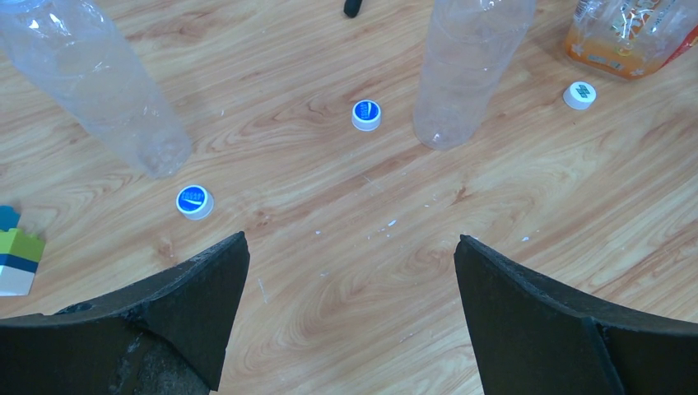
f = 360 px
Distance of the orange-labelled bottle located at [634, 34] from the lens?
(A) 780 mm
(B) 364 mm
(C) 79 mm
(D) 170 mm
B
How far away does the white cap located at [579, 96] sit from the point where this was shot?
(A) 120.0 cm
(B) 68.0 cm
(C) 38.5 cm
C
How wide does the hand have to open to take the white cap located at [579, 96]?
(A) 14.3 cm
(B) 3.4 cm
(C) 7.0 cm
B
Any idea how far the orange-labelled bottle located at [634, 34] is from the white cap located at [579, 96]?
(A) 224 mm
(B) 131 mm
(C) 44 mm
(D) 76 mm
D
